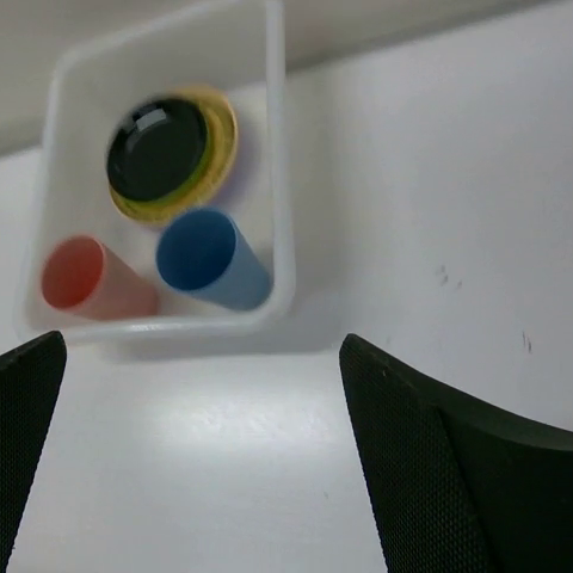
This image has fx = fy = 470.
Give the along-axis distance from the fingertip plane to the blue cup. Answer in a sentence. Looking down the gripper's axis, the fingertips are behind the blue cup by 246 mm.
